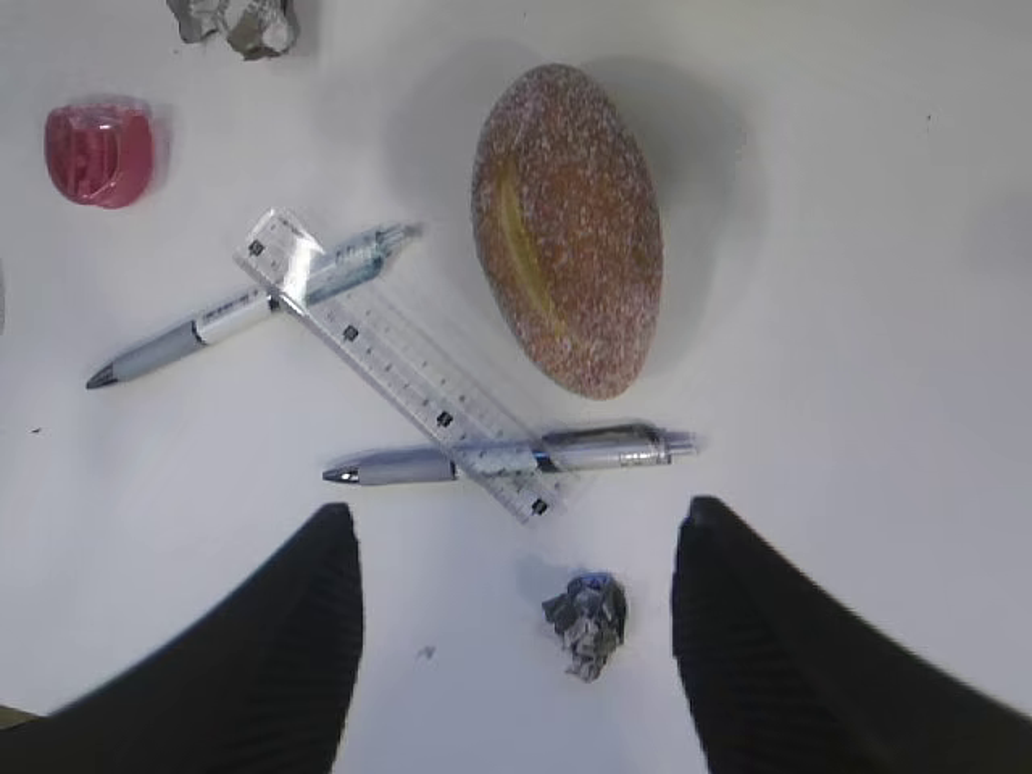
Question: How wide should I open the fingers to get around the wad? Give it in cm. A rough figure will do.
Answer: 3 cm

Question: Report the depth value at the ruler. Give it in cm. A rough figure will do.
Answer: 31 cm

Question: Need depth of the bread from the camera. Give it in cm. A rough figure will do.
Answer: 25 cm

